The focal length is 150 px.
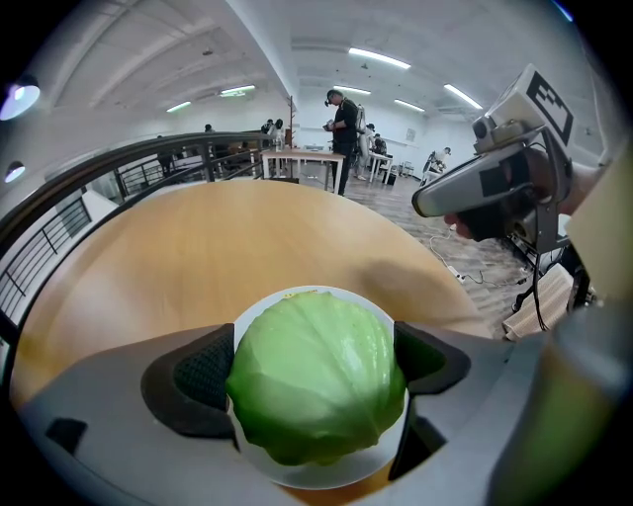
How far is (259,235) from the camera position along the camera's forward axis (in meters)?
0.21

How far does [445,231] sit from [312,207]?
2.85 metres

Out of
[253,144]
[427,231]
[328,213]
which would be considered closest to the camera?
[328,213]

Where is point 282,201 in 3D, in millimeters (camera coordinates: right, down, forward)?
(-78, -115, 322)

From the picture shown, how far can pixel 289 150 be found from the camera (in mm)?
1754

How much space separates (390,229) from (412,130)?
318.95 inches

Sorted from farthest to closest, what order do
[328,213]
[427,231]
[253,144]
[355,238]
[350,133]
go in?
[253,144]
[427,231]
[350,133]
[328,213]
[355,238]

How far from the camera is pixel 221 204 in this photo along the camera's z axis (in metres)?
0.30

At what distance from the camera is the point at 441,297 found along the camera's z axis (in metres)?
0.15

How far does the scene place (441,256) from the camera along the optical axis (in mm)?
1555

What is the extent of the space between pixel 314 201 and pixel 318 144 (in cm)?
648.7

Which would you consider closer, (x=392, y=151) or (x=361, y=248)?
(x=361, y=248)

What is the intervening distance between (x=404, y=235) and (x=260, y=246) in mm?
249

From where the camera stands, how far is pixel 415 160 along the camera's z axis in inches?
222.26

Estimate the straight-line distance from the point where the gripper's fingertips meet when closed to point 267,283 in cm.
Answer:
7.6

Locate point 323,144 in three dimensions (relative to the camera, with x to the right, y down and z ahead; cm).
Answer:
(27.8, -434.4, 527.5)

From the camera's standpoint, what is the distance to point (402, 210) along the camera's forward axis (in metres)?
2.55

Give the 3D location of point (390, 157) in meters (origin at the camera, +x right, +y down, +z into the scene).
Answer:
(2.181, -2.824, 3.763)

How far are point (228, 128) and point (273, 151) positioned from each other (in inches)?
209.25

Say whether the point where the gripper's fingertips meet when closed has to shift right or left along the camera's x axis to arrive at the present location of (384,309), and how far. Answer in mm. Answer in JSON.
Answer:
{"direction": "right", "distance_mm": 59}

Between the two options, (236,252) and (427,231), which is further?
(427,231)

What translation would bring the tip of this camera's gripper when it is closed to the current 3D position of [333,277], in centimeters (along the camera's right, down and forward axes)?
(1.1, -2.5, 5.6)

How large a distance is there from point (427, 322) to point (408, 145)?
8136 millimetres

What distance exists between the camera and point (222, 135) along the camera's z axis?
932 mm

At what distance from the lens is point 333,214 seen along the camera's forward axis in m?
0.29
